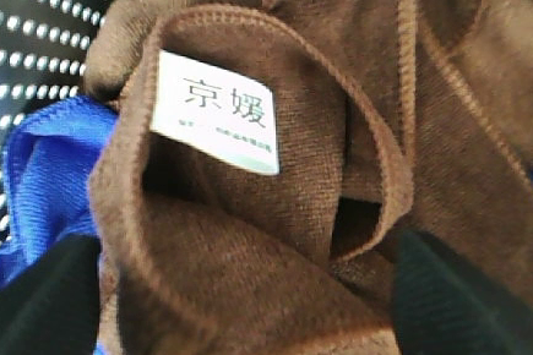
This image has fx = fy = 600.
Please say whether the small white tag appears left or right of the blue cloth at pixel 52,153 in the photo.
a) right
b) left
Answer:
a) right
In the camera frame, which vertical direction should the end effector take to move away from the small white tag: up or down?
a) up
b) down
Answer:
b) down
